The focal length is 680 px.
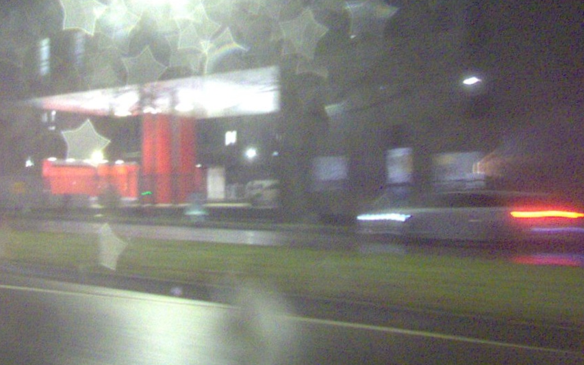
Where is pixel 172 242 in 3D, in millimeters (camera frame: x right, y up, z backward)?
(-2464, -1216, -13945)

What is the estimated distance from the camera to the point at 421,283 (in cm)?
884

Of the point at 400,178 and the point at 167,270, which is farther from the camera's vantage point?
the point at 400,178

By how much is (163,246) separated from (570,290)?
22.3 ft

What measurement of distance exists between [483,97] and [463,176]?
3083 millimetres

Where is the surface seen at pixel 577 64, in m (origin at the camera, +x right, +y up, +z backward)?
(9.99, 4.16, -27.51)

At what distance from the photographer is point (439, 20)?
25366 millimetres

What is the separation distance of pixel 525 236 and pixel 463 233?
4.60 feet

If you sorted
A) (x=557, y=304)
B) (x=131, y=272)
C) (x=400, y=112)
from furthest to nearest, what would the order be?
(x=400, y=112)
(x=131, y=272)
(x=557, y=304)

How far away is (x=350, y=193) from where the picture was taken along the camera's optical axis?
31.6 meters

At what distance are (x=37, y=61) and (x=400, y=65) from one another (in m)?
23.8

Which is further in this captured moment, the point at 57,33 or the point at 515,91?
the point at 57,33

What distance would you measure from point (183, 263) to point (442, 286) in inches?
153

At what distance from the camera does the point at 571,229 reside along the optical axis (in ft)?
57.3

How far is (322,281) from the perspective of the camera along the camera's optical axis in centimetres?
893

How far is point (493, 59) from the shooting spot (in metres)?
28.8

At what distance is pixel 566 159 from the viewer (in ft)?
90.8

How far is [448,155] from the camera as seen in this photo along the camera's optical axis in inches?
1166

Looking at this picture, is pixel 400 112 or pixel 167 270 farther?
pixel 400 112

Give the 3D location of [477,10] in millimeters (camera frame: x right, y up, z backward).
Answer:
(7111, 6646, -29251)

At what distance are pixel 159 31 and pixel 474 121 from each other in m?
17.1

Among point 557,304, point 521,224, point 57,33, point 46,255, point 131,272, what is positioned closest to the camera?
point 557,304

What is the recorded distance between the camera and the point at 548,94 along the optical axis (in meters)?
28.0
